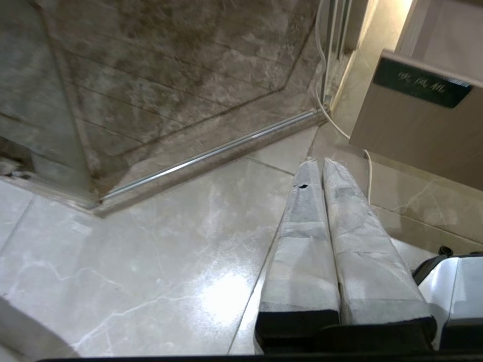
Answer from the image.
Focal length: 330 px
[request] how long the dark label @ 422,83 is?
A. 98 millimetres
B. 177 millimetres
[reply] A
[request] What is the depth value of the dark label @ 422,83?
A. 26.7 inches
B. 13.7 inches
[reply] B
